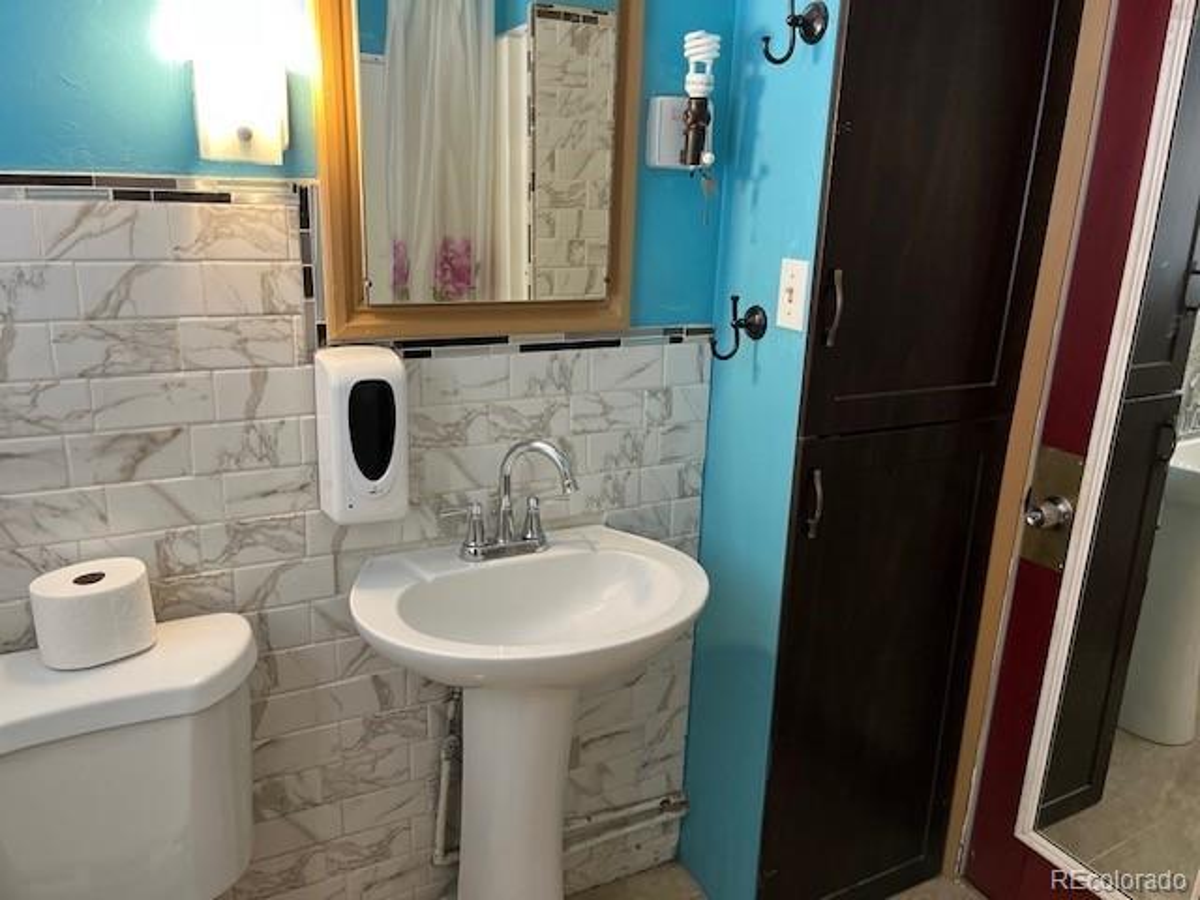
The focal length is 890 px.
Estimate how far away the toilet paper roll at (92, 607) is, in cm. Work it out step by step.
Edge pixels: (32, 624), (153, 604)
Actual size ≈ 17.3 cm
Apparent size = √((153 - 32)² + (624 - 604)²) = 123 px
Distance = focal length × actual size / apparent size = 890 × 17.3 / 123 = 125.2 cm
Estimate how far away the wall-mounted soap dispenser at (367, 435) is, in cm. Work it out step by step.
Edge pixels: (359, 345), (364, 523)
Actual size ≈ 28.3 cm
Apparent size = √((364 - 359)² + (523 - 345)²) = 178 px
Distance = focal length × actual size / apparent size = 890 × 28.3 / 178 = 141.5 cm
